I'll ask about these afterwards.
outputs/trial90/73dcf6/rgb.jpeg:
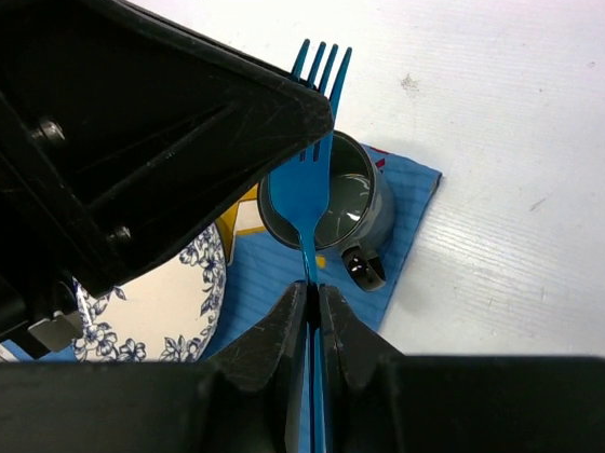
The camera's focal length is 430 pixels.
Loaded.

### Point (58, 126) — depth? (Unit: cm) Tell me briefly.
9.0 centimetres from the camera.

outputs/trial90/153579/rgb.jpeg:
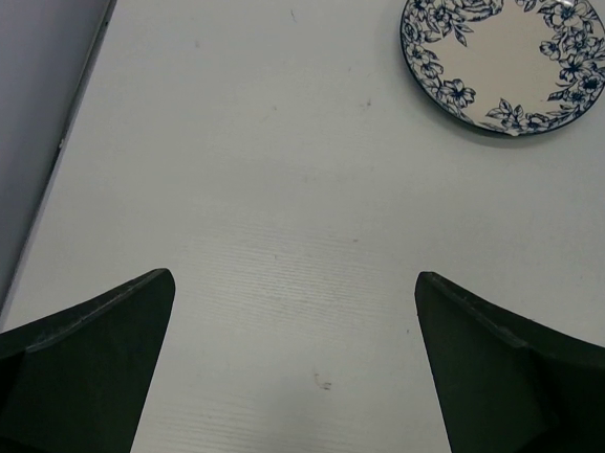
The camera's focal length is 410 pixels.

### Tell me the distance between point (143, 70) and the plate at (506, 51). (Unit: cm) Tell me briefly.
Approximately 37.8 centimetres.

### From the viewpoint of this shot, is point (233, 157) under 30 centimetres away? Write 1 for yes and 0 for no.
0

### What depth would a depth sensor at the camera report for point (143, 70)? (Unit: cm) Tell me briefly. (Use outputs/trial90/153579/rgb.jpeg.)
Approximately 42.2 centimetres.

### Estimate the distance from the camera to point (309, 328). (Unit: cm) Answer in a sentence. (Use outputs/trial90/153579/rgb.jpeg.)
I'd say 34.7 centimetres.

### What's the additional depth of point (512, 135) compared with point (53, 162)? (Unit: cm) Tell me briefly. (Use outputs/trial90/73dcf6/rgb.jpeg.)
24.9 centimetres farther.

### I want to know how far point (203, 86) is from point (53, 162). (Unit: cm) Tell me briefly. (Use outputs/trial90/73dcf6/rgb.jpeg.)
Roughly 3.8 centimetres.

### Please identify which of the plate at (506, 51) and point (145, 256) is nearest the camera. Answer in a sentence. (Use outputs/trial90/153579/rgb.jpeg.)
Point (145, 256) sits closer.

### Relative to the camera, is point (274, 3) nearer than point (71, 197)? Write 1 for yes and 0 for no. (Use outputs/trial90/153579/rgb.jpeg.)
0

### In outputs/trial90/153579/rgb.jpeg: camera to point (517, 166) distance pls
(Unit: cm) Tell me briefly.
Estimated at 39.4 centimetres.

